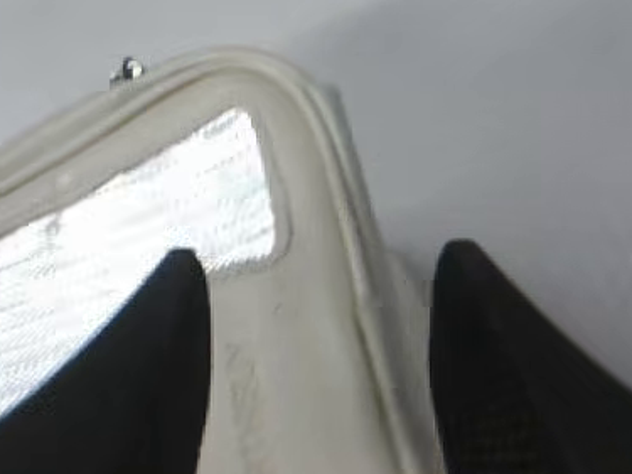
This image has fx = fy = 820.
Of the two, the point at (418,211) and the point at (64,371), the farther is the point at (418,211).
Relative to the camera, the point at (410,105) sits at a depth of 35.2 cm.
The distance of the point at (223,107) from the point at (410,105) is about 14.8 cm.
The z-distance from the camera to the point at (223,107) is 22.1 cm.
